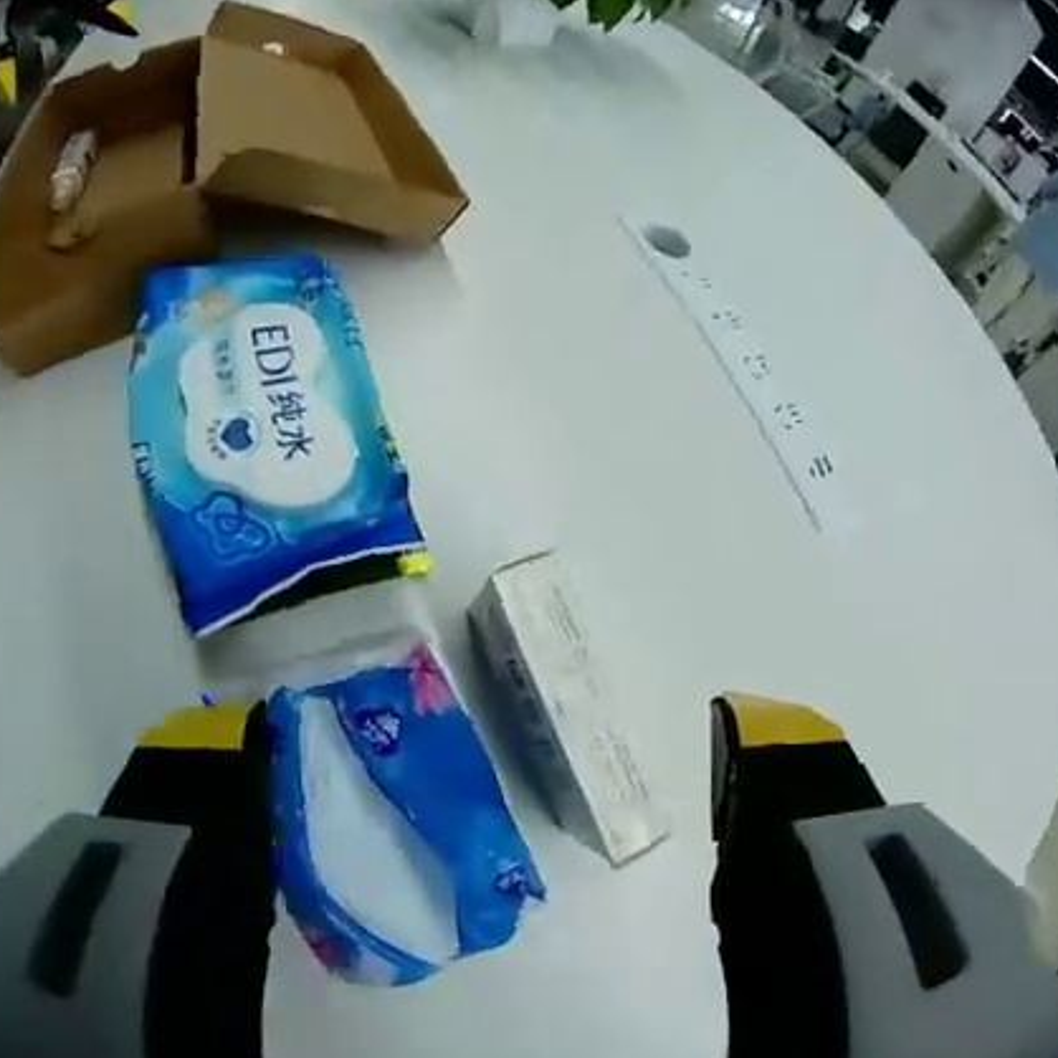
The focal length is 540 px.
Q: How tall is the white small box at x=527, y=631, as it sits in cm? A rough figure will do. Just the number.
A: 6
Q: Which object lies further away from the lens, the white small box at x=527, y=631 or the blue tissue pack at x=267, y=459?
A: blue tissue pack
